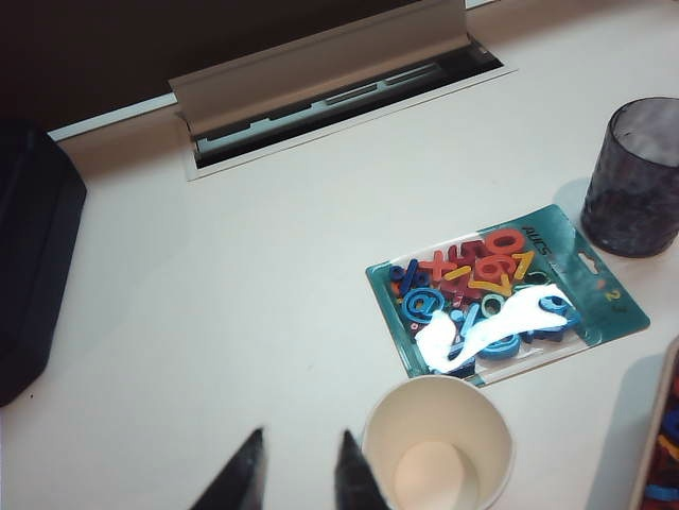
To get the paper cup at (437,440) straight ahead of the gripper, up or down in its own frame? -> down
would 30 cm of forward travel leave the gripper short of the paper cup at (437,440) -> no
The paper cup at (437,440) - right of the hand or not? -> yes
